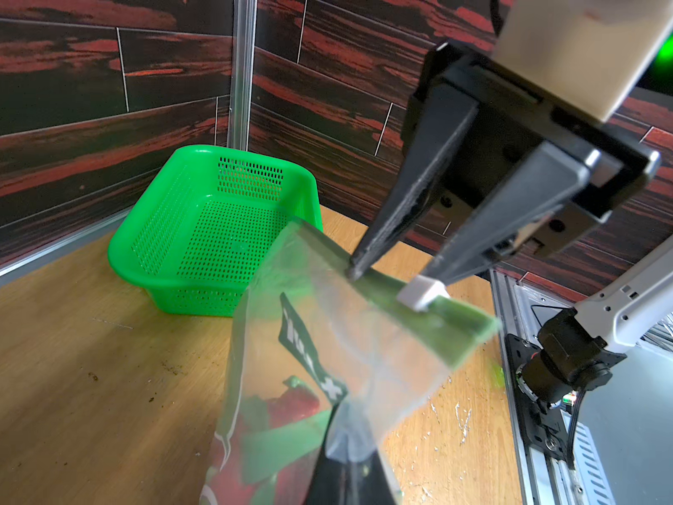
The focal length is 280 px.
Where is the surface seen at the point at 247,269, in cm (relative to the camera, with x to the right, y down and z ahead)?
(-15.1, 2.7, 48.8)

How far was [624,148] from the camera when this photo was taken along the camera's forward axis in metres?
0.110

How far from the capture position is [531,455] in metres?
0.381

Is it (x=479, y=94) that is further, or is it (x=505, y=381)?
(x=505, y=381)

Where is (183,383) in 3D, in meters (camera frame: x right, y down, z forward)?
(-0.181, 0.146, 0.337)

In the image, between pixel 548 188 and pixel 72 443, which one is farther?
pixel 72 443

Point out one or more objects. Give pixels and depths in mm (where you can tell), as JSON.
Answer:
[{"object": "white slider", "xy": [419, 293]}, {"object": "green zip strip", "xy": [431, 314]}, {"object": "green perforated basket", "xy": [199, 219], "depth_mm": 547}]

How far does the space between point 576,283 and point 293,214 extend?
684 millimetres

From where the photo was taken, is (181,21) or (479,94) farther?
(181,21)

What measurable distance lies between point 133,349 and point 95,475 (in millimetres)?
124

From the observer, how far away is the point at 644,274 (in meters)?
0.330

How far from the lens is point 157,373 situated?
338 millimetres

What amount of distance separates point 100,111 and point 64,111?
4.8 cm

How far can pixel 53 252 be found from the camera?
0.422 metres

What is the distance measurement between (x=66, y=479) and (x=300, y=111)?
0.668m

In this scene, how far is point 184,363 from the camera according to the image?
353 millimetres

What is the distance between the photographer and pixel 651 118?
1.589 ft

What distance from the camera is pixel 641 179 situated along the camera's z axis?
10.6cm
